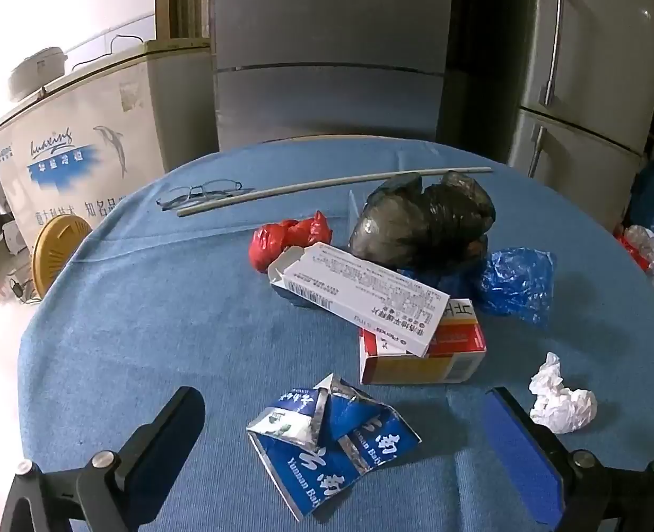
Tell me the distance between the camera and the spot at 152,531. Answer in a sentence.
From where the picture was taken, the spot at 152,531 is about 0.132 m away.
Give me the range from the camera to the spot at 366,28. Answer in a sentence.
By my estimate, the spot at 366,28 is 0.608 m from the camera.
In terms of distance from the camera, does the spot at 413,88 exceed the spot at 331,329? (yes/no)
yes
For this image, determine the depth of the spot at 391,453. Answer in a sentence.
In this image, the depth of the spot at 391,453 is roughly 0.167 m.
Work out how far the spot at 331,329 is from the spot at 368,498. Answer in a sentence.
Measured in 3D, the distance from the spot at 331,329 to the spot at 368,498 is 0.141 m.
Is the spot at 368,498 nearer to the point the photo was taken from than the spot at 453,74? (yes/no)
yes
